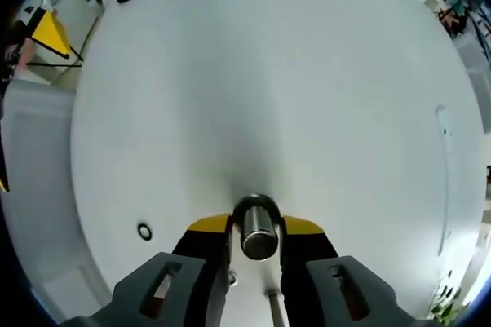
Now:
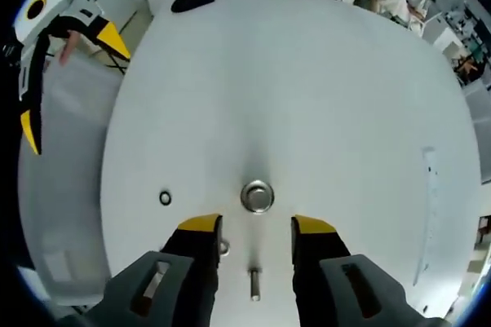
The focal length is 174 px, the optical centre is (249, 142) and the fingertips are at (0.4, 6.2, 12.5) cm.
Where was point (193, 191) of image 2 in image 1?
[175, 218]
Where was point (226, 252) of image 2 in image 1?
[234, 282]
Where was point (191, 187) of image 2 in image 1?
[171, 214]
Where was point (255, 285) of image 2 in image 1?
[276, 309]
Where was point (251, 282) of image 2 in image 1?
[271, 306]
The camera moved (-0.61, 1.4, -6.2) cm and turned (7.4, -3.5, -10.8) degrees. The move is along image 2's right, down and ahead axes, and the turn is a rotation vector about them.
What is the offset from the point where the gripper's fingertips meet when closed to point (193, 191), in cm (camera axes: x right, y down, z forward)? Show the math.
Match in image 1: (175, 218)
Lens distortion: too large to triangulate
Depth ≈ 19.4 cm
Right of the camera ≈ -6.6 cm
Down from the camera ≈ 5.9 cm
From the fingertips = (right, down, depth) − fingertips = (-6.6, 5.9, 19.4) − (0.4, 6.2, 12.5) = (-7.0, -0.3, 6.9) cm
Would closing now pinch that exact spot? no
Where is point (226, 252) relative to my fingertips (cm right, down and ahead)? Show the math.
Match in image 1: (234, 282)
Lens distortion: too large to triangulate
Depth ≈ 17.2 cm
Right of the camera ≈ -2.7 cm
Down from the camera ≈ 13.0 cm
From the fingertips = (right, down, depth) − fingertips = (-2.7, 13.0, 17.2) − (0.4, 6.2, 12.5) = (-3.1, 6.8, 4.7) cm
Would closing now pinch that exact spot? no
